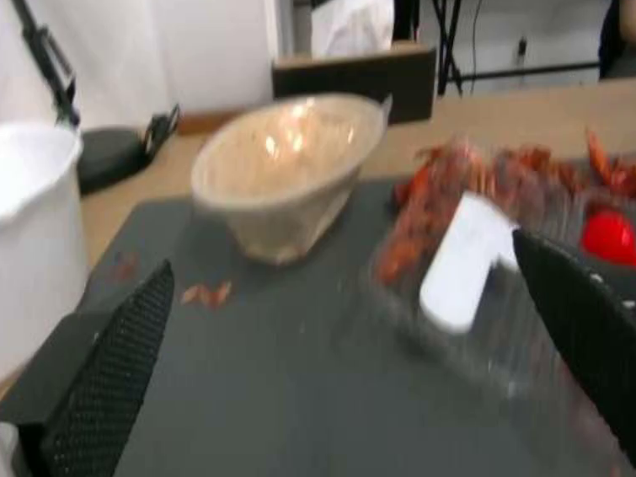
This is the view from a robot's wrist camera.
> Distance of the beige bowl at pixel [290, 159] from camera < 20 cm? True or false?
false
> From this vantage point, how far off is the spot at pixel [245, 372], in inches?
It's 10.4 in away.
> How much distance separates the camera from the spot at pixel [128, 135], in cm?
55.7 cm or so.
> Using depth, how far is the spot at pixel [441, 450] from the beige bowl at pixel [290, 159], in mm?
Approximately 263 mm.
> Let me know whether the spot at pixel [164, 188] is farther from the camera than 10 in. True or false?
true
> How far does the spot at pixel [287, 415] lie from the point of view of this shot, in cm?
Depth: 23.8 cm.
